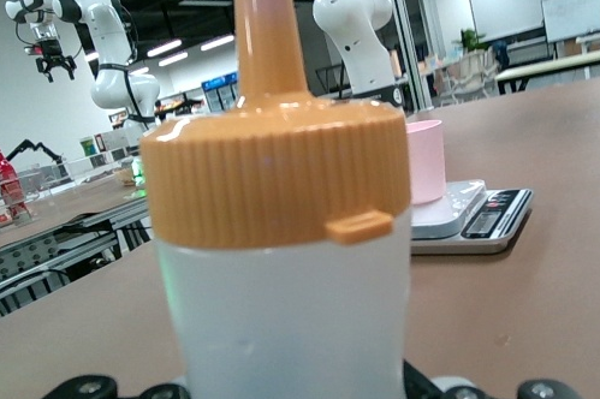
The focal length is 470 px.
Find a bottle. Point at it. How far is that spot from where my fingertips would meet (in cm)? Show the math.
Where the fingertips would meet: pixel (333, 351), depth: about 16.4 cm
Bottle: pixel (283, 302), depth: about 8.7 cm
Ahead = object depth - fingertip depth = 8.7 - 16.4 = -7.7 cm
Right of the fingertips: about -0.4 cm
Down from the fingertips: about -3.7 cm
Distance = sqrt(ahead^2 + right^2 + down^2) = sqrt((-7.7)^2 + (-0.4)^2 + (-3.7)^2) = 8.6 cm
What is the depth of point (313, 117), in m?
0.09
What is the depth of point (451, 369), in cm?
29.6
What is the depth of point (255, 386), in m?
0.09
